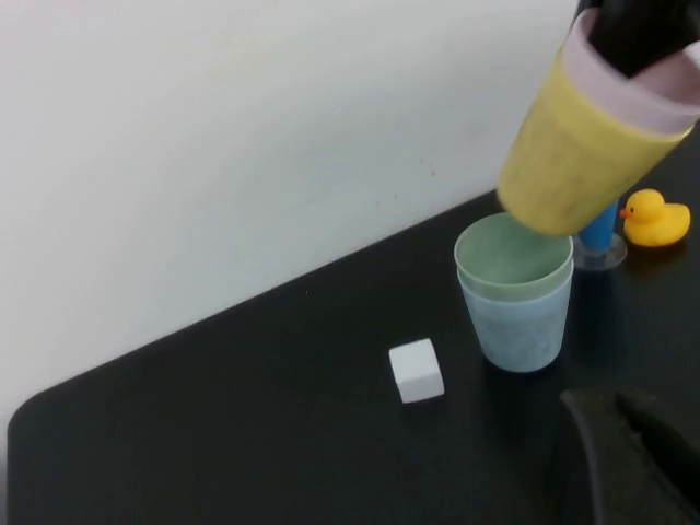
Operator: Say which is nearer to the lens: the point at (199,218) or the yellow cup located at (569,164).
Robot: yellow cup located at (569,164)
Operator: Distance from the yellow cup located at (569,164) to the point at (456,51)? Use centimeters.
Robot: 29.9
Operator: Between the point at (69,343) and the point at (498,409), which is at greater depth?
Robot: point at (69,343)
Operator: Which is at a greater distance from the camera, the point at (288,191) or the point at (626,346)?
Robot: point at (288,191)
Operator: Work out how far the point at (67,283) is from the camera's viewpoint. Use centimeters.
Robot: 57.6
Operator: What's the distance from my viewpoint to the point at (456,51)? Use centimeters.
Robot: 60.7
Operator: What's the length of the vector from the point at (288,191) to the point at (498,409)? Use centimeters.
Robot: 27.3
